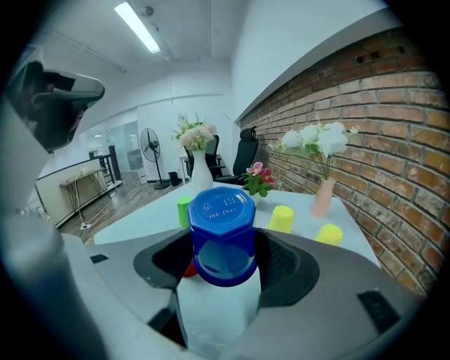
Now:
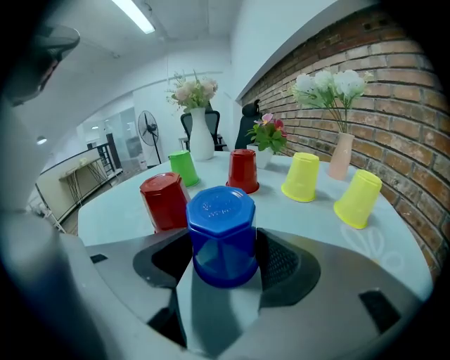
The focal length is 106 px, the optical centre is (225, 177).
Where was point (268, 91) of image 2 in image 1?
[264, 118]
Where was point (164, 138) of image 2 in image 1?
[165, 156]
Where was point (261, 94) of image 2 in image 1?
[258, 119]
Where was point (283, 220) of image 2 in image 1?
hidden
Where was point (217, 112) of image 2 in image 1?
[217, 136]
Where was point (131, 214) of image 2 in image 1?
hidden
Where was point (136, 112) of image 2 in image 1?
[139, 126]
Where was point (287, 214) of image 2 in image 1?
hidden
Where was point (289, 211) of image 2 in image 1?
hidden
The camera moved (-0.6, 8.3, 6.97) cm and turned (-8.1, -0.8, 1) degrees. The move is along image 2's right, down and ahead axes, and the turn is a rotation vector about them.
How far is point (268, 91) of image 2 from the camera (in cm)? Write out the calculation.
Same point in image 1: (264, 118)
Lens distortion: too large to triangulate
Estimated depth ≈ 91.0 cm
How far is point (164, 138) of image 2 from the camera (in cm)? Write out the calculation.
Same point in image 1: (165, 156)
Lens distortion: too large to triangulate
Estimated depth ≈ 236.4 cm
